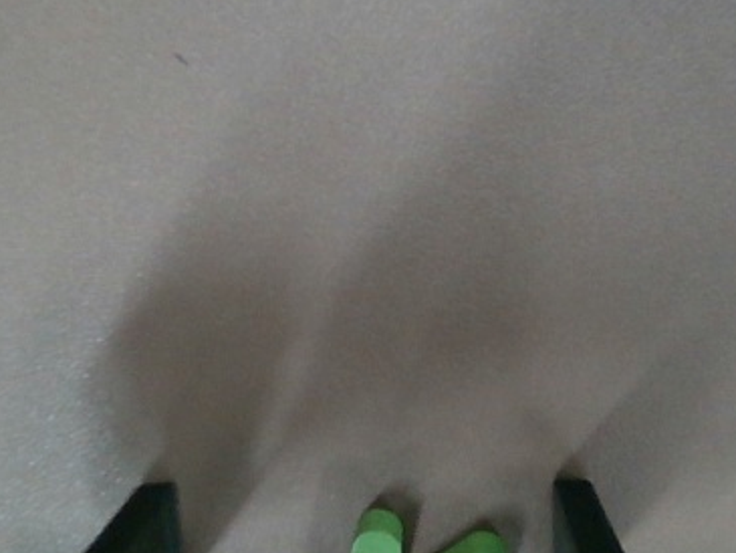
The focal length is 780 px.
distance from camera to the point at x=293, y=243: 142 mm
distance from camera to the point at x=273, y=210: 141 mm
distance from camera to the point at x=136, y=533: 137 mm
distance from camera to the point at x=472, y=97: 134 mm
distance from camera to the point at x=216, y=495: 155 mm
